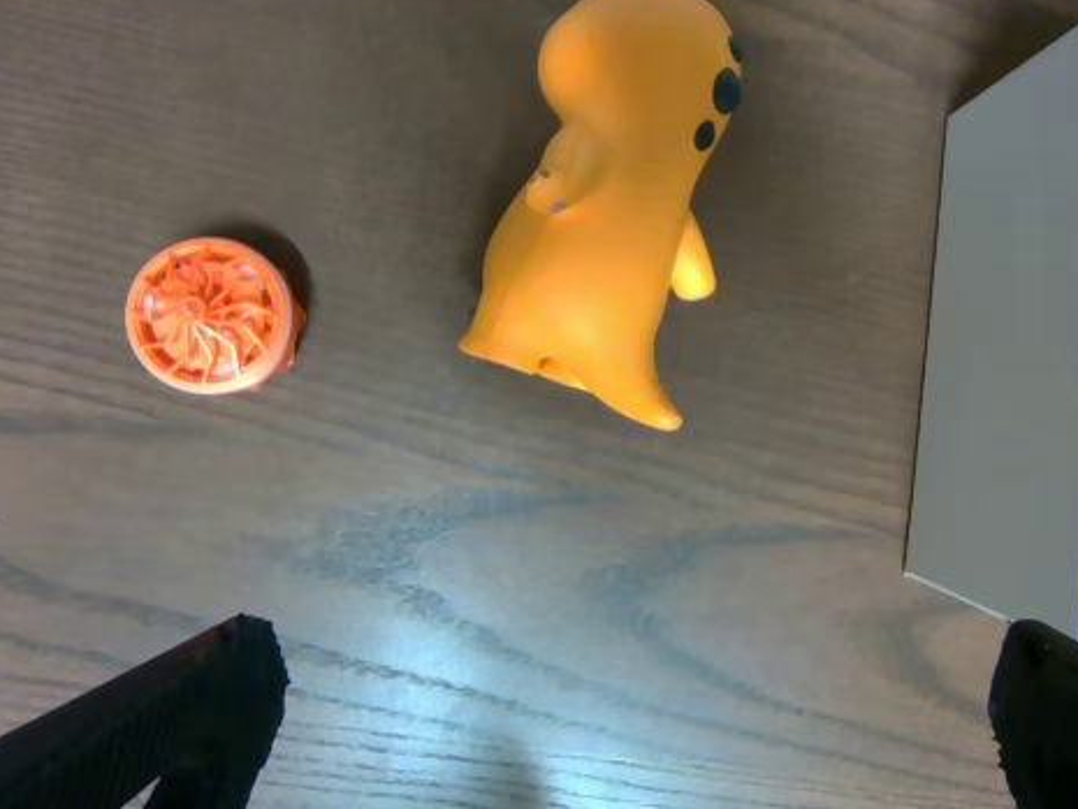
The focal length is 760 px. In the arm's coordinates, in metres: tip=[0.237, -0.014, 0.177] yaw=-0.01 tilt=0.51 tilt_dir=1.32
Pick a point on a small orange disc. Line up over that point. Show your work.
Small orange disc: at (216, 318)
Spot straight below the gripper: (557, 502)
Error right in the image ≈ -0.114 m
Error up in the image ≈ 0.063 m
Image right, in the arm's axes = (cos(yaw), sin(yaw)) = (cos(-0.01), sin(-0.01)) = (1.000, -0.010)
Image up, in the arm's axes = (-sin(yaw), cos(yaw)) = (0.010, 1.000)
Move = error right × image right + error up × image up = -0.114 × (1.000, -0.010) + 0.063 × (0.010, 1.000) = (-0.113, 0.064) m
Goal = tip + move = (0.237, -0.014) + (-0.113, 0.064) = (0.124, 0.050) m
Distance to move = √((-0.113)² + 0.064²) = 0.130 m
Already lined up (within 0.02 m)? 0.130 ≥ 0.02, so no
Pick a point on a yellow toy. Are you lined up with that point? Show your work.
Yellow toy: at (599, 242)
Spot straight below the gripper: (557, 502)
Error right in the image ≈ 0.008 m
Error up in the image ≈ 0.083 m
Image right, in the arm's axes = (cos(yaw), sin(yaw)) = (cos(-0.01), sin(-0.01)) = (1.000, -0.010)
Image up, in the arm's axes = (-sin(yaw), cos(yaw)) = (0.010, 1.000)
Move = error right × image right + error up × image up = 0.008 × (1.000, -0.010) + 0.083 × (0.010, 1.000) = (0.009, 0.083) m
Goal = tip + move = (0.237, -0.014) + (0.009, 0.083) = (0.246, 0.069) m
Distance to move = √(0.009² + 0.083²) = 0.083 m
Lined up (within 0.02 m)? 0.083 ≥ 0.02, so no
